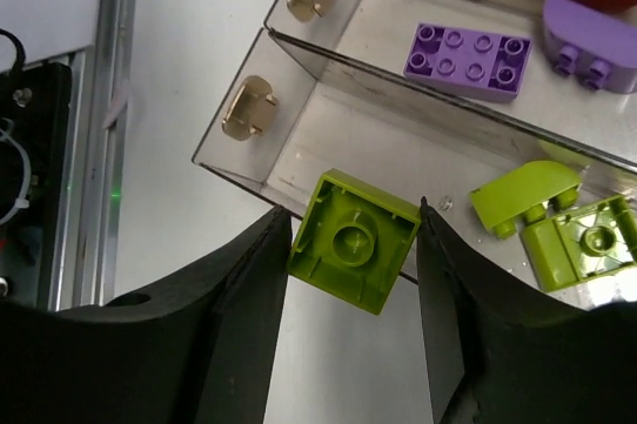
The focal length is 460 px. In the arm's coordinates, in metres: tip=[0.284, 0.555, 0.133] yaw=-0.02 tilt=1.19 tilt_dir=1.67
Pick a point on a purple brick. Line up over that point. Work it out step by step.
Purple brick: at (612, 55)
Going straight down, the gripper lands at: (354, 216)
Gap right in the picture ~ 0.099 m
Gap up in the picture ~ 0.082 m
Picture right, in the arm's axes = (cos(yaw), sin(yaw)) = (cos(-0.02), sin(-0.02)) = (1.000, -0.020)
Picture up, in the arm's axes = (-sin(yaw), cos(yaw)) = (0.020, 1.000)
Move = gap right * picture right + gap up * picture up = 0.099 * (1.000, -0.020) + 0.082 * (0.020, 1.000) = (0.101, 0.080) m
New position = tip + move = (0.284, 0.555) + (0.101, 0.080) = (0.385, 0.635) m
Length of the move = sqrt(0.101**2 + 0.080**2) = 0.129 m
Lined up already (within 0.02 m)? 0.129 >= 0.02, so no
